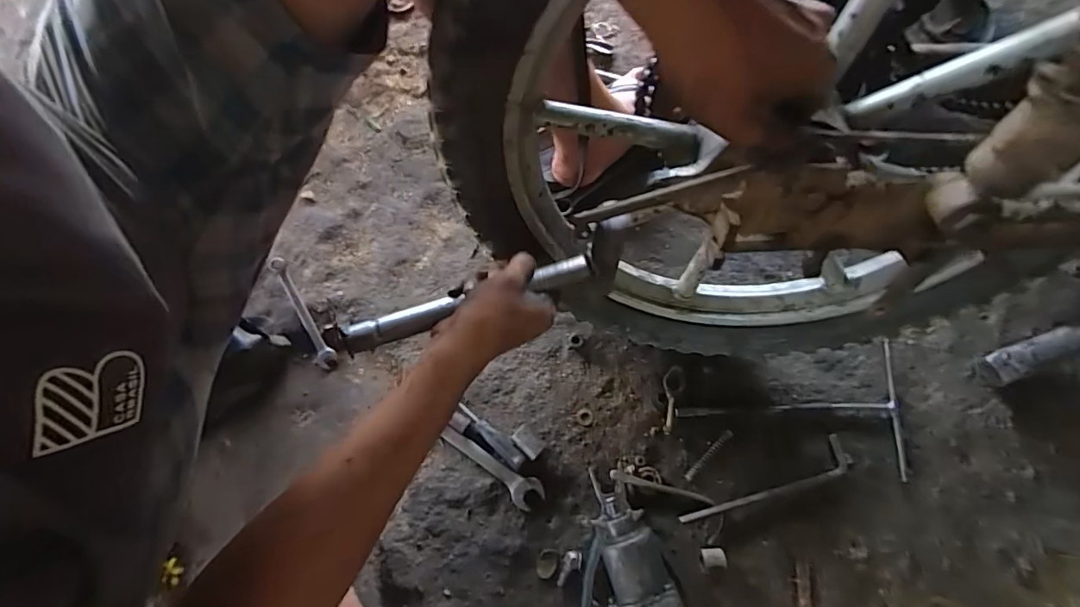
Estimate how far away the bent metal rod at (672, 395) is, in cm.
64.9
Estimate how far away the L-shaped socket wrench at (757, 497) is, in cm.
61.9
